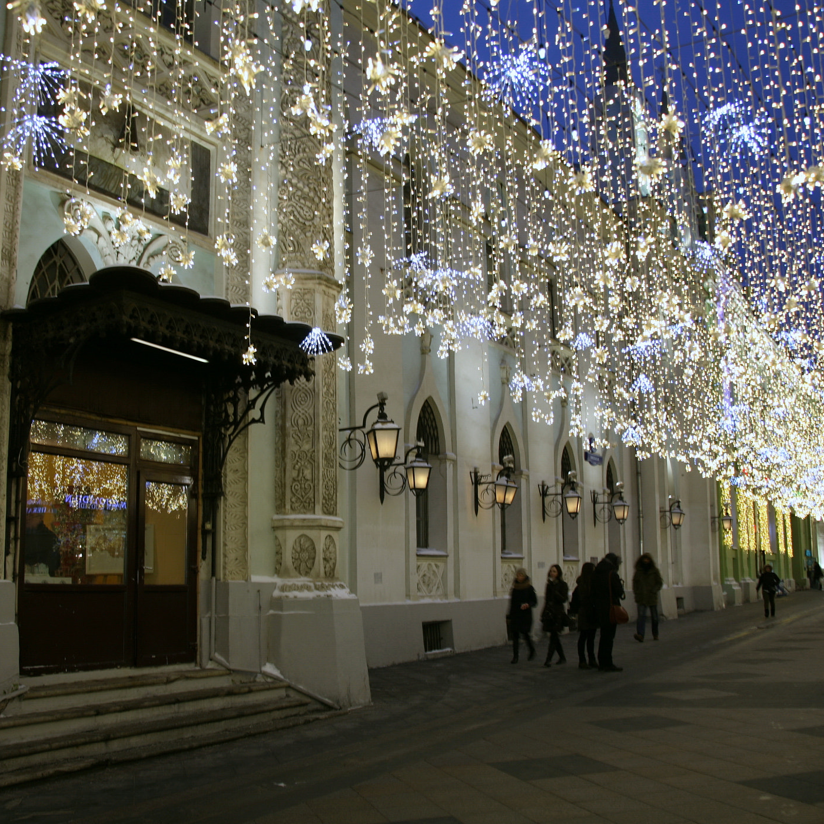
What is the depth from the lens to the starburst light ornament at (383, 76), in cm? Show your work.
Edge pixels: (367, 61), (395, 82)
Real size across the line of sight: about 26.9 cm
Size in the image = sqrt((395 - 367)^2 + (82 - 61)^2) = 35 px
Focal length: about 890 px
Distance = focal length * real size / size in the image = 890 * 26.9 / 35 = 684.0 cm
